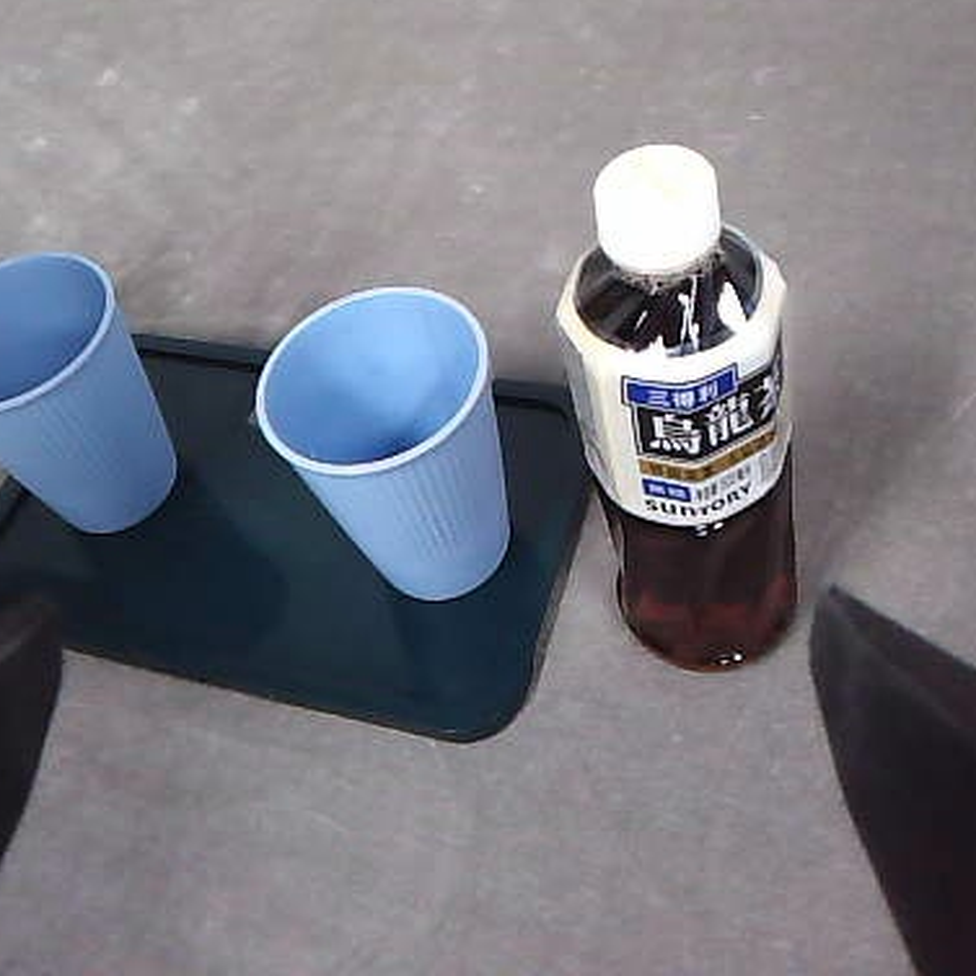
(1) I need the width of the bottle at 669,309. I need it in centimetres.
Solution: ~5.7cm
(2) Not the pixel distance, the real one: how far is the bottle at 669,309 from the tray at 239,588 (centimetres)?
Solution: ~25.4cm
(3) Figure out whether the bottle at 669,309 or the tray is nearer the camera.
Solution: the bottle
